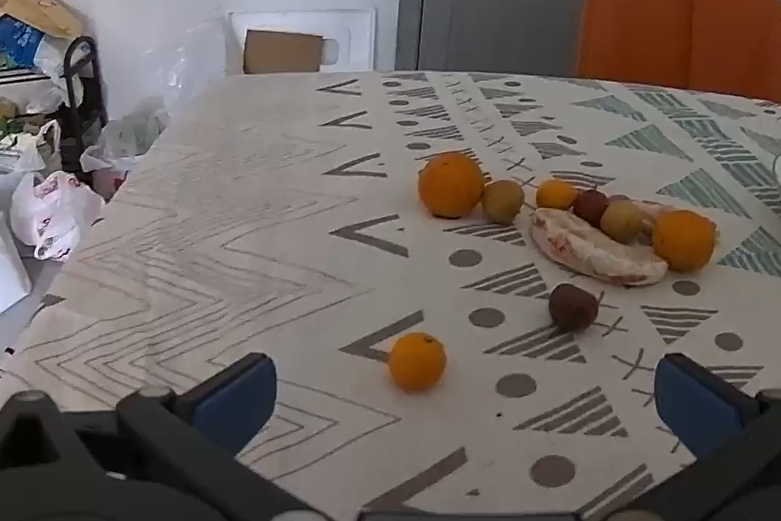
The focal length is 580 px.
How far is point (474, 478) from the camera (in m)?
0.205
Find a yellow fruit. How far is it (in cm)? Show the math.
Location: (416, 359)
Edge pixels: (403, 388), (429, 335)
Size in the image = √((429 − 403)² + (388 − 335)²) = 59 px
True size ≈ 2.5 cm
Distance from the camera = focal length × true size ÷ size in the image = 580 × 2.5 ÷ 59 = 24.6 cm
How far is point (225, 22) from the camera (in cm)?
150.7
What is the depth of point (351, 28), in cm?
166.2
